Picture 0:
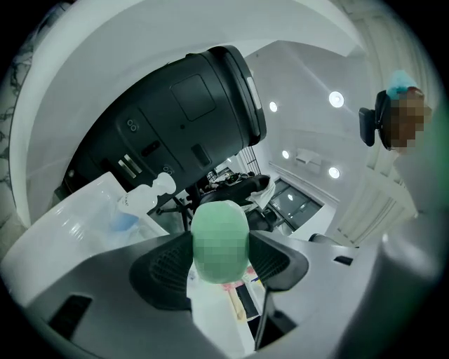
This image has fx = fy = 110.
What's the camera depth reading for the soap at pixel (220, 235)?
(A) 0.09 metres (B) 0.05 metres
(A) 0.09 metres
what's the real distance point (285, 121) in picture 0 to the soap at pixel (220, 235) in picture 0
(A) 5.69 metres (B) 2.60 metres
(A) 5.69 metres
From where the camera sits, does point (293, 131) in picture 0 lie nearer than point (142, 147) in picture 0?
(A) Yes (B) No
(B) No
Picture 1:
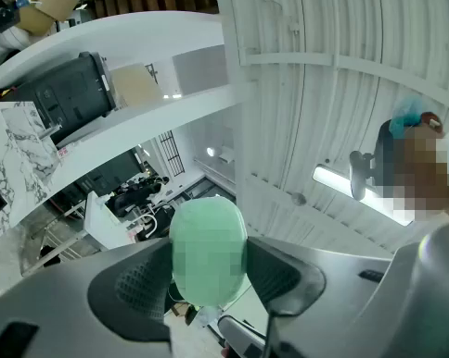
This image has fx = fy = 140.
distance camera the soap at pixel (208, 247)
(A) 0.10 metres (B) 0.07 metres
(A) 0.10 metres
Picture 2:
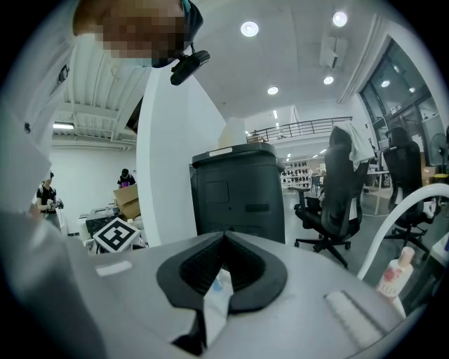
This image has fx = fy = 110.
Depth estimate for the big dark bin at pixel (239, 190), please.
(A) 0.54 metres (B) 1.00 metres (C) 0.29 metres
(A) 0.54 metres
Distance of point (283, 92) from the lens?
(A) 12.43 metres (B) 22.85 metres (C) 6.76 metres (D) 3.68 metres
(D) 3.68 metres
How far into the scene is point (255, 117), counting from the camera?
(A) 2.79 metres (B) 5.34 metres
(B) 5.34 metres
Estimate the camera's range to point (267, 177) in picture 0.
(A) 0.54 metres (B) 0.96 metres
(B) 0.96 metres
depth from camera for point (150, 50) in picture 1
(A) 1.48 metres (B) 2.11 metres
(A) 1.48 metres
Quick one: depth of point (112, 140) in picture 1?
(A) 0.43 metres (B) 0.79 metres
(B) 0.79 metres
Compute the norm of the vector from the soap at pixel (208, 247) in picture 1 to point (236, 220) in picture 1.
0.03 metres
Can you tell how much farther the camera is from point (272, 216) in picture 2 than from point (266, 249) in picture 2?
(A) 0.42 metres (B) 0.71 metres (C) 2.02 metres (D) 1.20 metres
(A) 0.42 metres
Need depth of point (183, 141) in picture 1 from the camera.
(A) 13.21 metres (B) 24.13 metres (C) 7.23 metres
(C) 7.23 metres
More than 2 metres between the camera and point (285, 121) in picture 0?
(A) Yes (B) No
(A) Yes
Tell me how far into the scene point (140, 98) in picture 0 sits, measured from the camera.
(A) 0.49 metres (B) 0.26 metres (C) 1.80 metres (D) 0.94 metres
(B) 0.26 metres
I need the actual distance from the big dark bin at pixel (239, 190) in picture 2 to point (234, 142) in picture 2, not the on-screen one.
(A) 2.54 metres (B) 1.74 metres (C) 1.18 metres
(C) 1.18 metres
